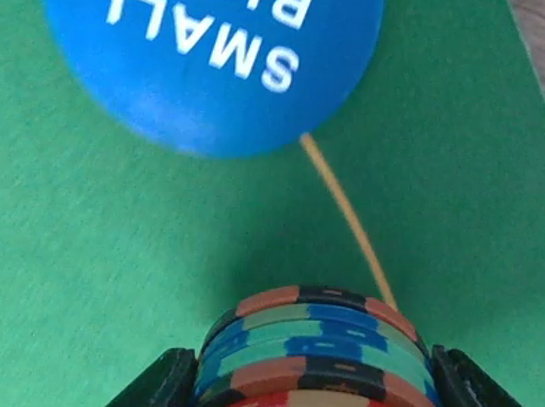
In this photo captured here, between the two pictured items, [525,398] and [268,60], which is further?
[525,398]

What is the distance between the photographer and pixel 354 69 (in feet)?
0.255

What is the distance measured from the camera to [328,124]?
86 mm

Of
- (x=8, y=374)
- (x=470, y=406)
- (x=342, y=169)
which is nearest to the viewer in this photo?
(x=470, y=406)

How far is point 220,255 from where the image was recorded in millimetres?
100

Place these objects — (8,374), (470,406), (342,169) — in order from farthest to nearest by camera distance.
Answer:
(8,374) > (342,169) > (470,406)

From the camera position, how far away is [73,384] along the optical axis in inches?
4.72

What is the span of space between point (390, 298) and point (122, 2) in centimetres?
6.9

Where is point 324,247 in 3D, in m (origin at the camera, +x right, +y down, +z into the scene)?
(0.010, 0.008, 0.097)

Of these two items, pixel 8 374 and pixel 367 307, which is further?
pixel 8 374

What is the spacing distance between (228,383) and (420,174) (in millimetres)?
45

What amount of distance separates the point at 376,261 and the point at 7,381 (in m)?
0.086

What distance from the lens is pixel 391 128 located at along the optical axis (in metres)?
0.085

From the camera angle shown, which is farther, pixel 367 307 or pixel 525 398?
pixel 525 398

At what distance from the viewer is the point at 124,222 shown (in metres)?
0.099

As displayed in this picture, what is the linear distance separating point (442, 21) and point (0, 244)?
0.290ft

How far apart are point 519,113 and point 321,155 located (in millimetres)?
32

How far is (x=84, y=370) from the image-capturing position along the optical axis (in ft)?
0.386

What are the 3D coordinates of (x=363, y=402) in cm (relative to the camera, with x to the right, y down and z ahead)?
(1.2, 2.5, 6.8)

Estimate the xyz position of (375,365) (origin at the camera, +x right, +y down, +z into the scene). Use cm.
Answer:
(1.4, 2.2, 7.2)

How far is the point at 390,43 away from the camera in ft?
0.260

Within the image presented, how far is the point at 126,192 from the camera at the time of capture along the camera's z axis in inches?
3.78

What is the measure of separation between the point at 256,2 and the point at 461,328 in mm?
71
